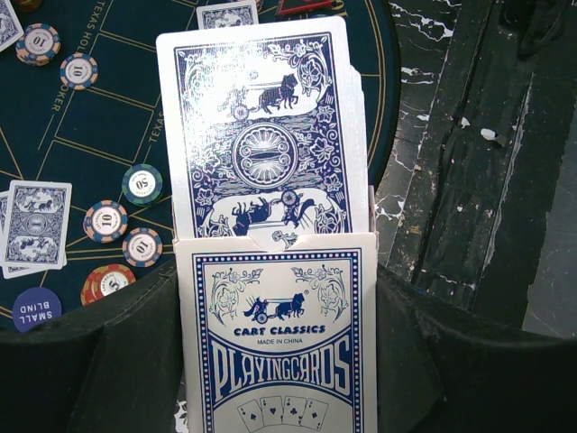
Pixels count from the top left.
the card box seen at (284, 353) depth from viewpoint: 11 centimeters.
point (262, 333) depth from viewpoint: 11 centimeters.
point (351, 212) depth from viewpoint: 12 centimeters.
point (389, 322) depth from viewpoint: 10 centimeters.
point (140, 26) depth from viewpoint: 38 centimeters.
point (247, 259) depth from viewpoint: 11 centimeters.
